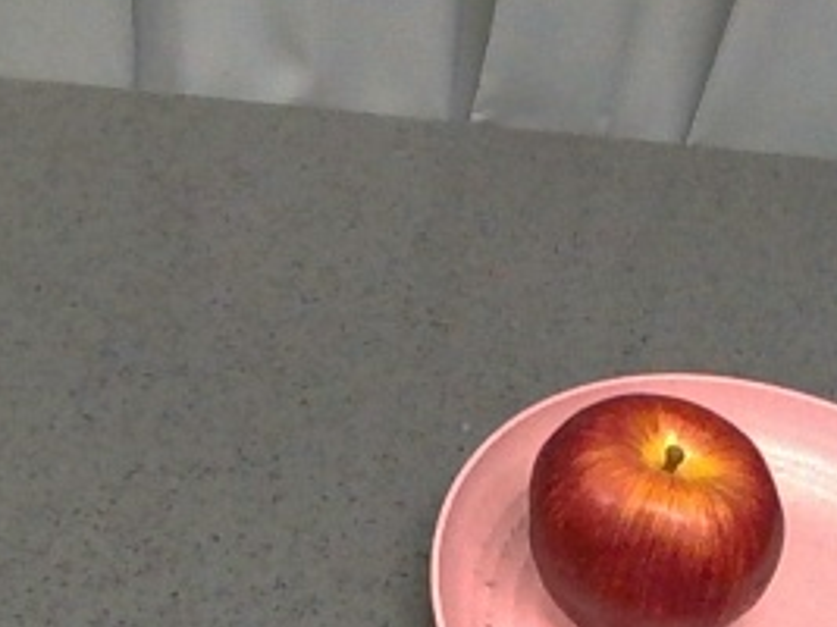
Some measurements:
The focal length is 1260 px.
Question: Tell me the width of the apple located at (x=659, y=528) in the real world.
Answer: 7.9 centimeters

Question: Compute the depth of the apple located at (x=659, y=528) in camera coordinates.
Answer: 37.8 centimeters

